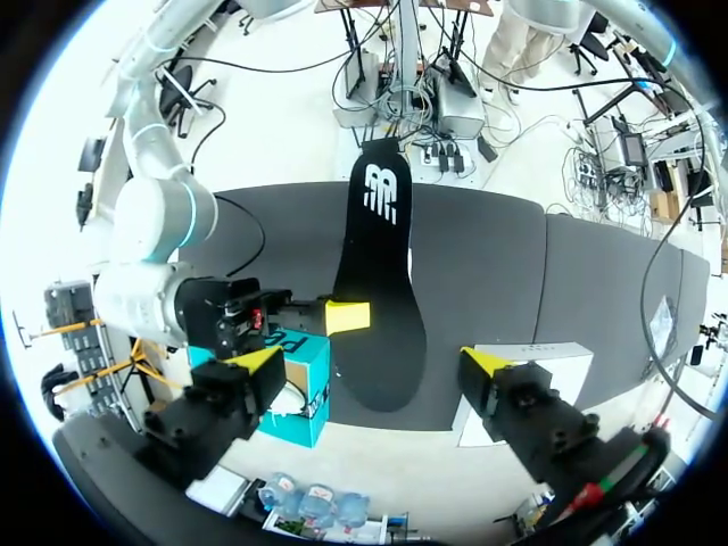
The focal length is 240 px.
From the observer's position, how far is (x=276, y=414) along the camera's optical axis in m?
0.602

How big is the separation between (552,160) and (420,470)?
2419 millimetres

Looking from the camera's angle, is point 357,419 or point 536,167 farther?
point 536,167

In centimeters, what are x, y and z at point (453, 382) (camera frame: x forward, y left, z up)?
(57.9, -23.4, -31.5)

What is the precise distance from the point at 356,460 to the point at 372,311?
6.046ft

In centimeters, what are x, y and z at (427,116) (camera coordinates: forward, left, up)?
(106.4, -31.3, 80.7)

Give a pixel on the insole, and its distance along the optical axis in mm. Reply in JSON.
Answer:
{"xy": [381, 296], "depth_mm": 208}

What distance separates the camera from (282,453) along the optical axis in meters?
1.491

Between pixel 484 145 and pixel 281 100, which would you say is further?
pixel 281 100

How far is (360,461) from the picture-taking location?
138.3 centimetres

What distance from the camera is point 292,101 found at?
1357 millimetres

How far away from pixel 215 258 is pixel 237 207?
18.1 cm

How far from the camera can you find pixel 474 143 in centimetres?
112.0

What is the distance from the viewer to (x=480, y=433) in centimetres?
48.1

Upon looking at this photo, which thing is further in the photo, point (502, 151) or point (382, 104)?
point (502, 151)

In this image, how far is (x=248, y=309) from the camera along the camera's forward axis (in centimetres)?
17.7

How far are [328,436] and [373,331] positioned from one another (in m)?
1.682

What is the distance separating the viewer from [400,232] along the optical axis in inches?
8.16
